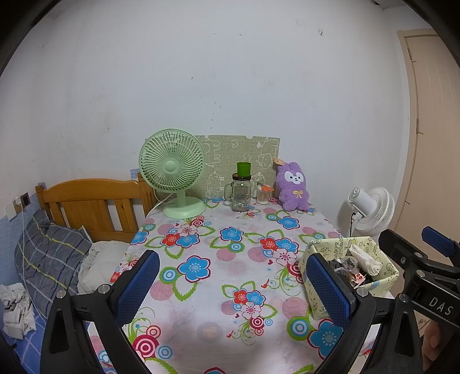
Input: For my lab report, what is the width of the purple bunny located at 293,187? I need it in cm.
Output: 13.2 centimeters
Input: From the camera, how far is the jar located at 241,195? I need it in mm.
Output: 668 millimeters
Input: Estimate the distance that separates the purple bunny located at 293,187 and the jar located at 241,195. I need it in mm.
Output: 223 millimeters
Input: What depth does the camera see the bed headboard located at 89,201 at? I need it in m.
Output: 0.706 meters
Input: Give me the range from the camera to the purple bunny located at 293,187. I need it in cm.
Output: 69.4 centimeters
